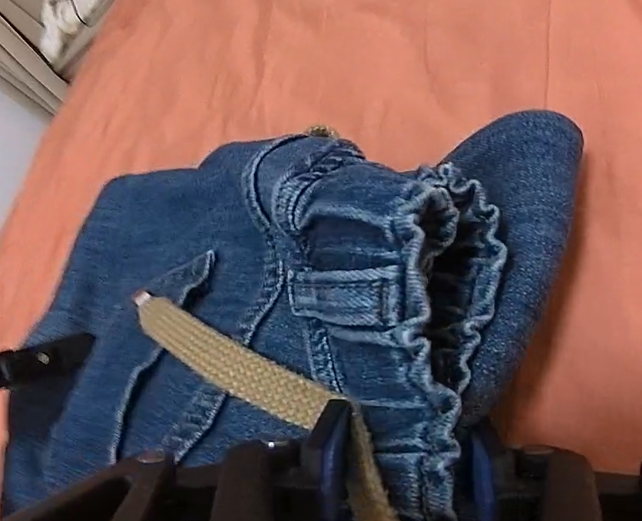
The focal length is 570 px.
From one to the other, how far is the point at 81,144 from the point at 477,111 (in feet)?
1.758

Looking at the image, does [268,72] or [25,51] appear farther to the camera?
[25,51]

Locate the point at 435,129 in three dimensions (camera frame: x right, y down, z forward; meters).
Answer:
(0.050, -0.060, 0.249)

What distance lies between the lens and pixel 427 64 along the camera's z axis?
27.3cm

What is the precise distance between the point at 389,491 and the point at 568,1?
22.7 centimetres

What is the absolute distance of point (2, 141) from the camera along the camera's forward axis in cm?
172.7

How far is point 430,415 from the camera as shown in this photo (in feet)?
0.400

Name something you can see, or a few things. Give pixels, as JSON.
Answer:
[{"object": "drawstring", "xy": [238, 350]}, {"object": "pants", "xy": [384, 258]}]

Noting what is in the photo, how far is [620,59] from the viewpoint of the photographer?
0.196 meters

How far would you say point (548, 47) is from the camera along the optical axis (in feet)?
0.735

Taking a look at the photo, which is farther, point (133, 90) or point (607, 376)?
point (133, 90)

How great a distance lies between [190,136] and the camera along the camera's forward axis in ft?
1.371

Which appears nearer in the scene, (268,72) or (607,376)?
(607,376)

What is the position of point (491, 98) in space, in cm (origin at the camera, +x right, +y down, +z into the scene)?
(7.2, -7.2, 23.4)

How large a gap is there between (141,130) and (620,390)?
0.464 m

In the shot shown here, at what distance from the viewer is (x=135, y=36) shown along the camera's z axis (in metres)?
0.722

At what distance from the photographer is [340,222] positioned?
14.2cm

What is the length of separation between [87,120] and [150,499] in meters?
0.689
